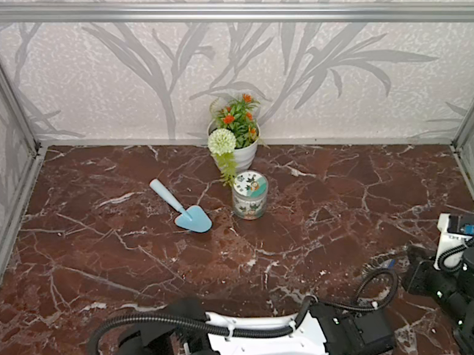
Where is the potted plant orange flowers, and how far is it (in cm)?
(234, 132), 106.0 cm
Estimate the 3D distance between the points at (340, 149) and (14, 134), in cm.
88.3
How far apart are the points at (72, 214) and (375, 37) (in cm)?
83.9
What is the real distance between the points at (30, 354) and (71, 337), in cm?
8.0
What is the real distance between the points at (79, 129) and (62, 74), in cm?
18.2
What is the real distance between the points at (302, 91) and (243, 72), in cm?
16.9
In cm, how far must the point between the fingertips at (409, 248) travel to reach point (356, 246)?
22.2
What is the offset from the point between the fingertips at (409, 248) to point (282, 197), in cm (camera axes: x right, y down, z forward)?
-19.4, -8.2, 30.7
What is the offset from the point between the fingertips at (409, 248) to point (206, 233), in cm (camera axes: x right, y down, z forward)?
-38.2, -0.3, 22.4
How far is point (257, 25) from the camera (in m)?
1.026
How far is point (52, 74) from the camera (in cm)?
111.2
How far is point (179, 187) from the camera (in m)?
1.147
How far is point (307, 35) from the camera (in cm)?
104.3
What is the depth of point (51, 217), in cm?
109.1
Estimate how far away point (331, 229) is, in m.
1.068
